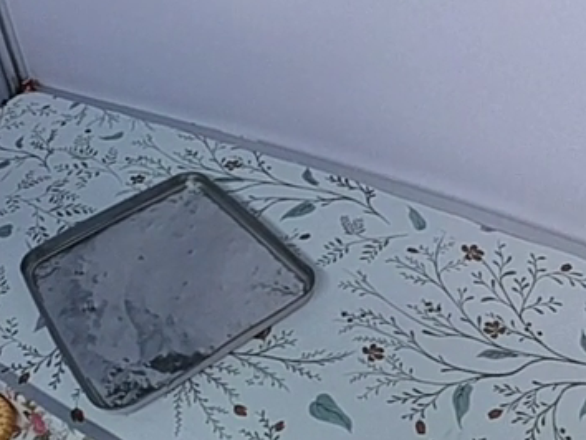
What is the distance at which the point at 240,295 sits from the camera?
41.1 centimetres

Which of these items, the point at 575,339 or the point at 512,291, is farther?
the point at 512,291

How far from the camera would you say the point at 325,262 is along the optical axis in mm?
436

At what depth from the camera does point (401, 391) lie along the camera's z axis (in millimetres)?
349

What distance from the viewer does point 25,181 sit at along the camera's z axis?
539mm

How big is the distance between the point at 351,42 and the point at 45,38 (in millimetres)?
432

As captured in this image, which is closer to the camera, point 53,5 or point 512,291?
point 512,291

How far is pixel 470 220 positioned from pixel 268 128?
225mm

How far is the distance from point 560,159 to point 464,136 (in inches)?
3.32

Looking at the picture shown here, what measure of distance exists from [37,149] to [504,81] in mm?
481

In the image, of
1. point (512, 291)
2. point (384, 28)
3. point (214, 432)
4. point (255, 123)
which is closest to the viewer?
point (214, 432)

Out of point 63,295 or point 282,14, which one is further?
point 282,14

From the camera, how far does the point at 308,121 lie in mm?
540

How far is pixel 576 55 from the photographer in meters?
0.367

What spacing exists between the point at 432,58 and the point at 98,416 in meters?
0.365

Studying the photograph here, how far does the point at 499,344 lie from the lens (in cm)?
36.9

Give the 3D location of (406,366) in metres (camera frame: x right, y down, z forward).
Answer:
(0.076, 0.097, 0.363)

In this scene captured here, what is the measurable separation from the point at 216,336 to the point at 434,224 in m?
0.203

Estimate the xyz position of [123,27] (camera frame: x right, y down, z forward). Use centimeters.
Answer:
(-18.6, -21.5, 58.3)

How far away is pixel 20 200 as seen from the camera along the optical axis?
517mm

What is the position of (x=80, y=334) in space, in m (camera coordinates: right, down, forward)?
(-0.156, 0.084, 0.389)

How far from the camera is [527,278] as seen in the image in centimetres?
41.2

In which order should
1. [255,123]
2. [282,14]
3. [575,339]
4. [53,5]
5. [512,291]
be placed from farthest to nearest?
[53,5] > [255,123] > [282,14] > [512,291] > [575,339]
